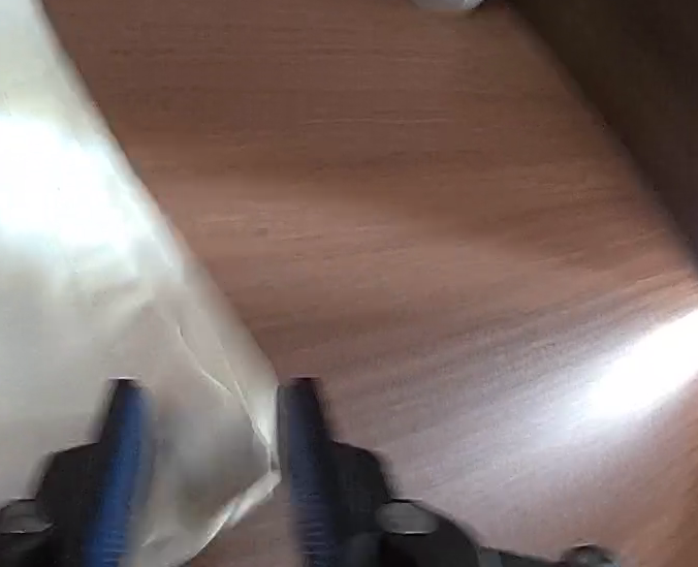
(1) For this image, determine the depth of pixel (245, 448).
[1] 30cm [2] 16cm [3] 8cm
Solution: [2] 16cm
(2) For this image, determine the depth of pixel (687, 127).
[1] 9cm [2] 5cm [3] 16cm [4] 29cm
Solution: [4] 29cm
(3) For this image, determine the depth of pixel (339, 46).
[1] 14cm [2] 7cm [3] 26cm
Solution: [3] 26cm
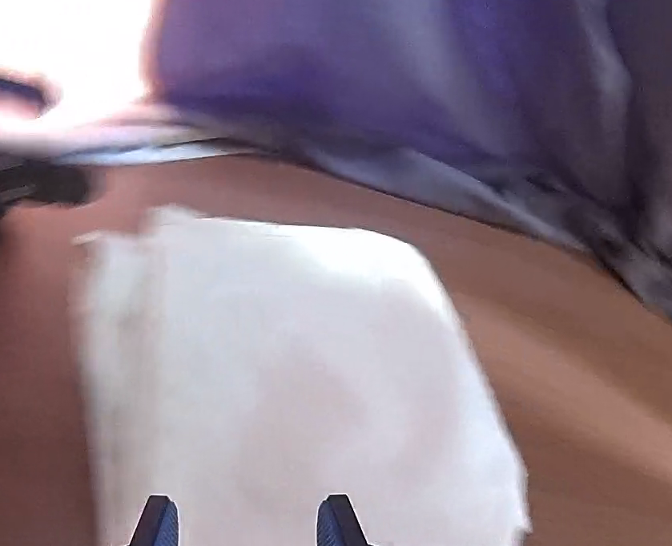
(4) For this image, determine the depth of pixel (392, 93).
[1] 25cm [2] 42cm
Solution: [2] 42cm
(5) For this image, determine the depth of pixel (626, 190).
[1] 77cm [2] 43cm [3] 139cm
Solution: [2] 43cm
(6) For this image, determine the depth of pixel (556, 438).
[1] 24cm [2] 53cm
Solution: [1] 24cm
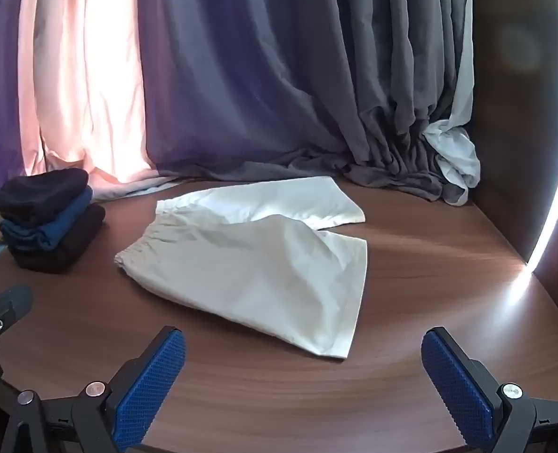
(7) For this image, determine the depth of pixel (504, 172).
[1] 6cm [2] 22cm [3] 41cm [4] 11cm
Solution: [3] 41cm
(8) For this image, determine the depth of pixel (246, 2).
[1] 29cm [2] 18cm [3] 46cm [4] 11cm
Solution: [3] 46cm
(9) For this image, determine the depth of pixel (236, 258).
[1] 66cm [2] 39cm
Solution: [2] 39cm
